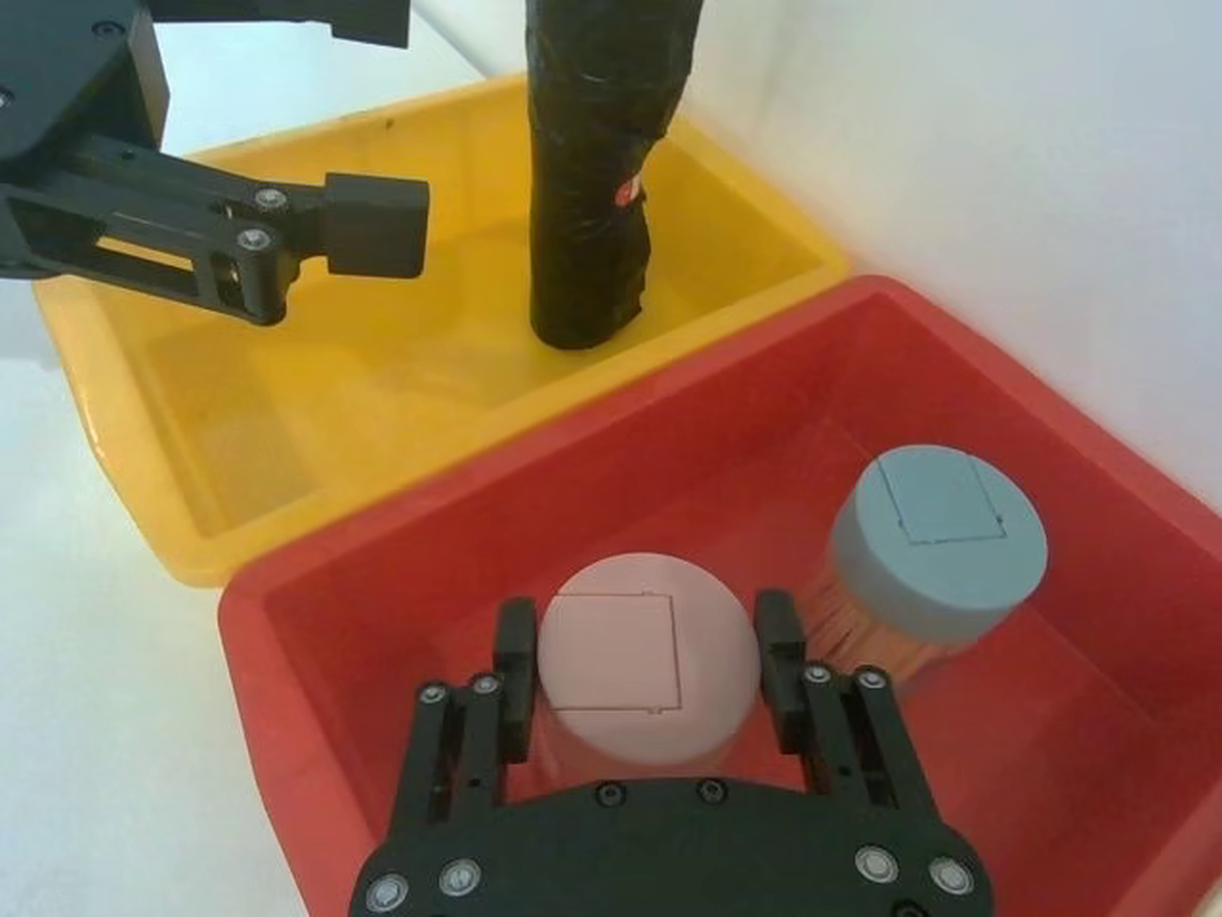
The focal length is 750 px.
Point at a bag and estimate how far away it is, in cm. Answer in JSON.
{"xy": [592, 174], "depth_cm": 23.3}
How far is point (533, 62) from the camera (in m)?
0.207
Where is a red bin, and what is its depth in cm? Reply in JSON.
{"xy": [535, 447], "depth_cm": 20.8}
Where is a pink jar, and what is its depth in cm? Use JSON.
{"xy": [640, 688], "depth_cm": 15.5}
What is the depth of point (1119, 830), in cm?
19.2
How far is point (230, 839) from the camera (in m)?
0.211
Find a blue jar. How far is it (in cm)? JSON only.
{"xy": [946, 547], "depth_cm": 17.9}
